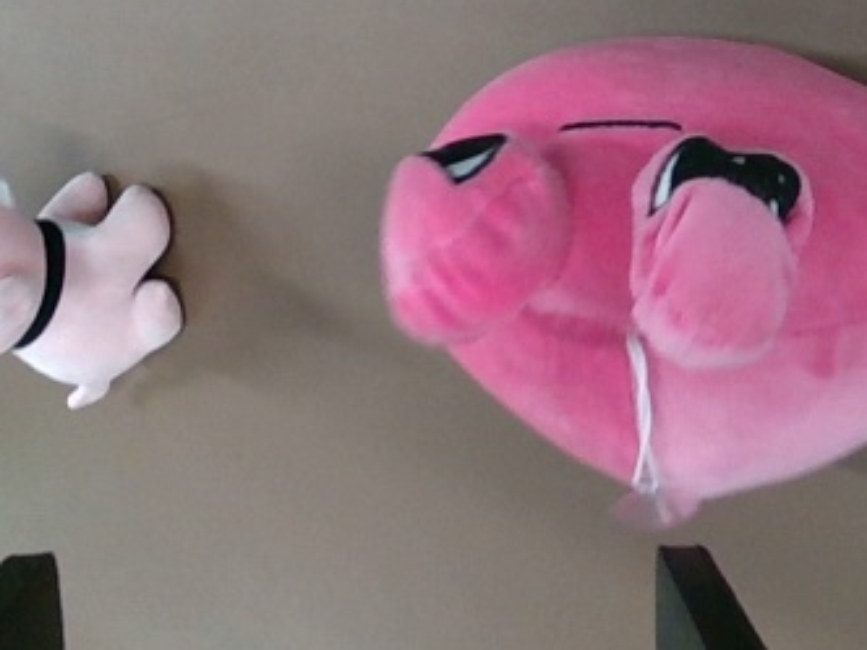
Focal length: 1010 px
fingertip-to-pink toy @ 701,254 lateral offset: right 7.2 cm
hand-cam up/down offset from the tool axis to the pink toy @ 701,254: up 4.0 cm
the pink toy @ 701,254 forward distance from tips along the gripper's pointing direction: 6.4 cm
